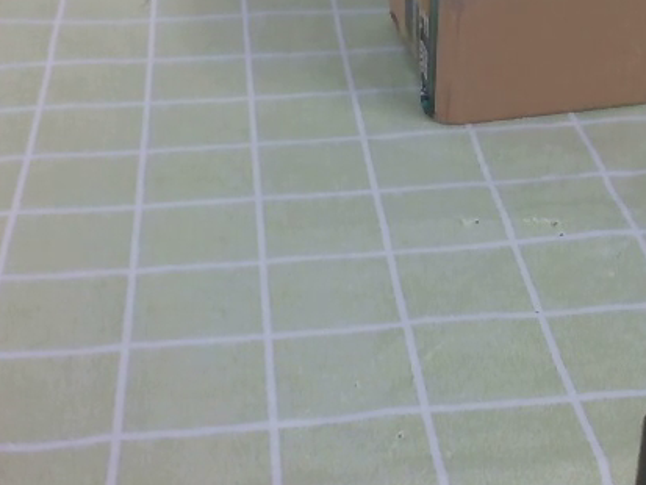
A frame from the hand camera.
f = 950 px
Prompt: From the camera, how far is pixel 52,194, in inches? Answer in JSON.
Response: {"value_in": 15.8}

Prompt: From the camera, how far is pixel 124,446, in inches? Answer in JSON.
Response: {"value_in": 11.7}

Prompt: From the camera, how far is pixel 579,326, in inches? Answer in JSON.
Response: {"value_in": 13.0}

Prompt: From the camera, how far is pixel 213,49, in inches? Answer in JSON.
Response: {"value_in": 19.5}

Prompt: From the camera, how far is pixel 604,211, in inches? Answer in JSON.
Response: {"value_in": 15.0}

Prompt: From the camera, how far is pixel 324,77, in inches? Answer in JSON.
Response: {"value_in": 18.5}

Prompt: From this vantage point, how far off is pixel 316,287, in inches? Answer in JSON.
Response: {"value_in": 13.8}

